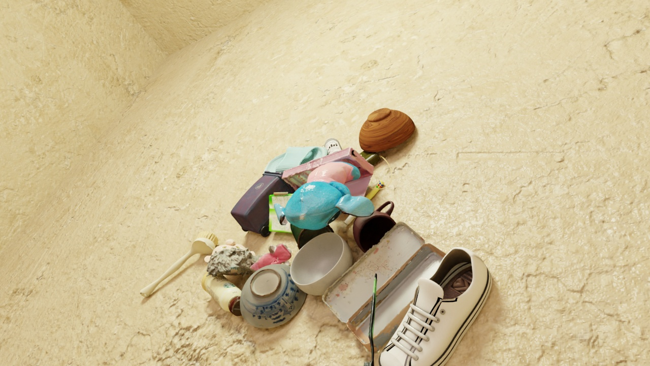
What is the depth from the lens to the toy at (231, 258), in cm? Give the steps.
Edges: (204, 259), (258, 256)
True size across the line of sight ~ 13.2 cm
Apparent size = sqrt((258 - 204)**2 + (259 - 256)**2) = 54 px
Focal length ~ 470 px
Depth = focal length * true size / apparent size = 470 * 13.2 / 54 = 114.9 cm
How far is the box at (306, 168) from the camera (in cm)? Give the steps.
Edges: (283, 172), (370, 181)
True size across the line of sight ~ 20.8 cm
Apparent size = sqrt((370 - 283)**2 + (181 - 172)**2) = 87 px
Depth = focal length * true size / apparent size = 470 * 20.8 / 87 = 112.4 cm
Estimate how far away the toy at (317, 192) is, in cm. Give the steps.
Edges: (280, 223), (369, 199)
True size across the line of sight ~ 19.2 cm
Apparent size = sqrt((369 - 280)**2 + (223 - 199)**2) = 92 px
Depth = focal length * true size / apparent size = 470 * 19.2 / 92 = 98.1 cm
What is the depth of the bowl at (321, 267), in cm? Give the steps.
Edges: (343, 239), (297, 286)
True size across the line of sight ~ 13.4 cm
Apparent size = sqrt((343 - 297)**2 + (286 - 239)**2) = 66 px
Depth = focal length * true size / apparent size = 470 * 13.4 / 66 = 95.4 cm
